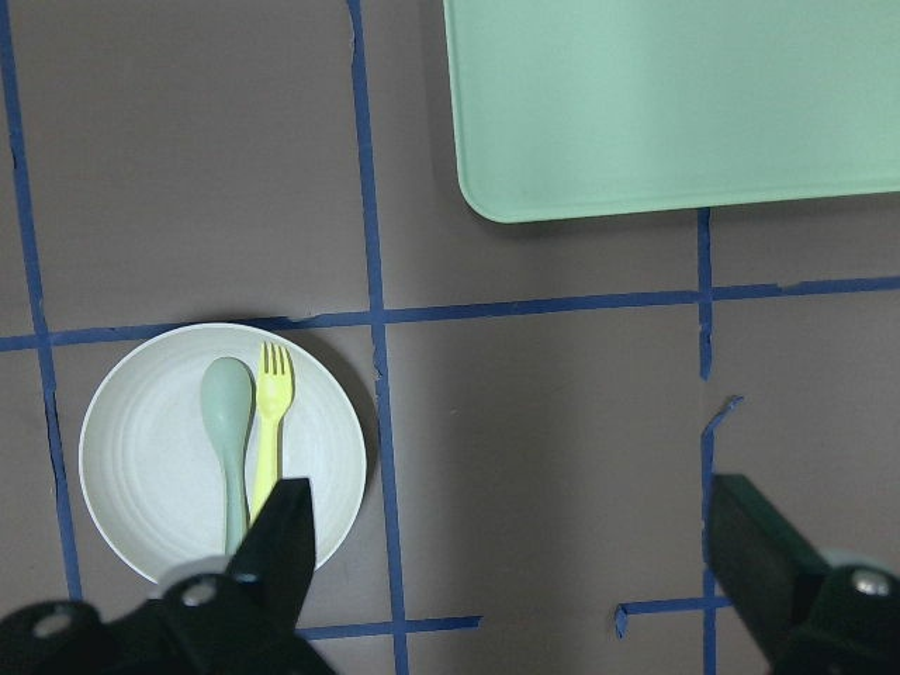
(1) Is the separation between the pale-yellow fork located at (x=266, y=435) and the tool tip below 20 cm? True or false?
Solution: False
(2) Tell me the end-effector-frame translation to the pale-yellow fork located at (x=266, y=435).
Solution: Left 16.0 cm, then down 9.9 cm, then forward 30.2 cm
